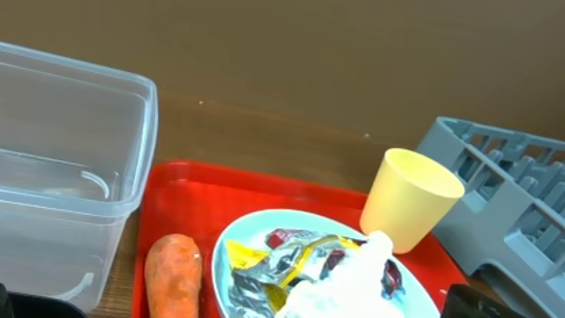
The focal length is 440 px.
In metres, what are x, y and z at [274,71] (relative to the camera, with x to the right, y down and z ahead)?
(-0.013, -0.123, 0.622)

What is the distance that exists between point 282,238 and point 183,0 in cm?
34.7

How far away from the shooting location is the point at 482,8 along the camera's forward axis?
0.650 metres

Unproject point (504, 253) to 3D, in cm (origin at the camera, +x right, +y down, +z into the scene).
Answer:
(20.5, 8.8, 43.9)

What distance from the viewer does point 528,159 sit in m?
0.619

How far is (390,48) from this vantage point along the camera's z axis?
0.647m

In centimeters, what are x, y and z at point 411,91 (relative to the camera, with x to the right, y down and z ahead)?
(19.3, -10.2, 69.4)

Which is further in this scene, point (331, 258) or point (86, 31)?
point (86, 31)

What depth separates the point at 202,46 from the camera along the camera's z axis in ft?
1.898

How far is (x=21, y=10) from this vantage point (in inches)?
19.68

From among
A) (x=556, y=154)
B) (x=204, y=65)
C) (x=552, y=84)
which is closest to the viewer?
(x=204, y=65)

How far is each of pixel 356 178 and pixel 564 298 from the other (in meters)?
0.244

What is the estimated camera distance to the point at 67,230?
22.7 cm

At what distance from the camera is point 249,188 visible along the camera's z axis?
0.453 m

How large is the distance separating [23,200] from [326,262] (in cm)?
18.8

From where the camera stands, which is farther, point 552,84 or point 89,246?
point 552,84

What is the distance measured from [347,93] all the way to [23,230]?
0.523 m

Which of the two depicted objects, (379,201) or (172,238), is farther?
(379,201)

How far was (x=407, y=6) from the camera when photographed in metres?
0.620

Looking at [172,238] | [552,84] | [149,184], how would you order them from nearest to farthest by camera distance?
[172,238] < [149,184] < [552,84]

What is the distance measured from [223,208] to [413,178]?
181 millimetres

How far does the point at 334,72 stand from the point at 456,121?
0.591 feet

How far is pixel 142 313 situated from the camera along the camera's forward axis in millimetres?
271
